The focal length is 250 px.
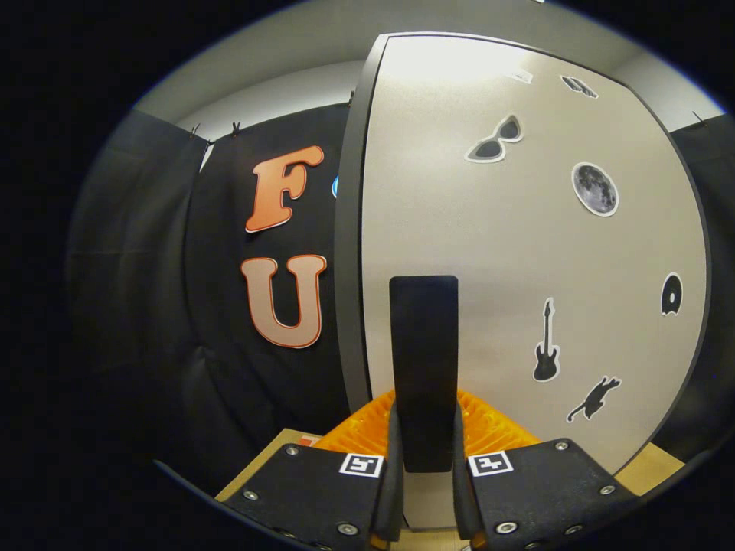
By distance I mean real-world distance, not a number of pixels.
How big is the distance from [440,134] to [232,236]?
88.1 centimetres

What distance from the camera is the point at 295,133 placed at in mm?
814

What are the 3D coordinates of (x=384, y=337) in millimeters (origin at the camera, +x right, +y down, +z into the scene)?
(9, 42, 145)

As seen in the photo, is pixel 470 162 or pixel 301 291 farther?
pixel 301 291

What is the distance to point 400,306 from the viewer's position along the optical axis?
107 millimetres

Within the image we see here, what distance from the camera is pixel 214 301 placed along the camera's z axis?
2.677 ft

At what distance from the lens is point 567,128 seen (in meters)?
0.11

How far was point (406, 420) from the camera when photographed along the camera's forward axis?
0.341 ft

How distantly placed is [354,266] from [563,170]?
0.16m

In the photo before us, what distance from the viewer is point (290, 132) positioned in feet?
2.69

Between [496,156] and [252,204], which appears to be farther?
[252,204]

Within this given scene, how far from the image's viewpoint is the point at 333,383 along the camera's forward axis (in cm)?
70.9

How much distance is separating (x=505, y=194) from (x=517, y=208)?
0.040ft

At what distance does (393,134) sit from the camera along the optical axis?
0.476 ft

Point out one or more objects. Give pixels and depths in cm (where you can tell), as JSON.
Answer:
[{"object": "pale ceiling", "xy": [291, 46]}, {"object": "black vertical handle", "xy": [423, 344], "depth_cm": 10.4}, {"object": "shoe cabinet door", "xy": [537, 252], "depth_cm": 12.2}]

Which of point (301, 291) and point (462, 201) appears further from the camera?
point (301, 291)

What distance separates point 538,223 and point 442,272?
0.229 ft

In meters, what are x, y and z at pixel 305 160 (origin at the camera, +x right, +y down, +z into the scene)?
(-0.238, -0.455, 0.775)
